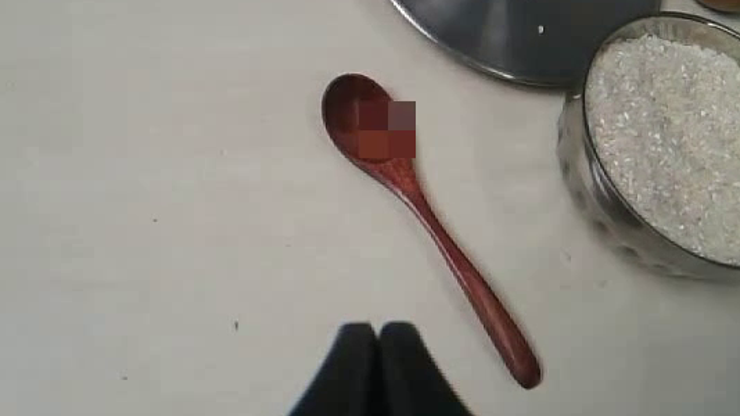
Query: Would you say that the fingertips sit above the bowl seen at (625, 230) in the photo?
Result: No.
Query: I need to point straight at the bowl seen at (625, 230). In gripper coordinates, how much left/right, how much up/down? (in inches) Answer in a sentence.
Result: To line the gripper up with the bowl seen at (625, 230) in its own frame, it should move 4.7 inches to the right and 2.2 inches down.
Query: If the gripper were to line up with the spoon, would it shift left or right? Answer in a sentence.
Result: To bring the tool in line with the spoon, nudge it left.
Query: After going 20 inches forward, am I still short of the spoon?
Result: No.
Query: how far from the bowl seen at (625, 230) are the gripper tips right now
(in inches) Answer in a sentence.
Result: From the fingertips, the distance to the bowl seen at (625, 230) comes to 9.2 inches.
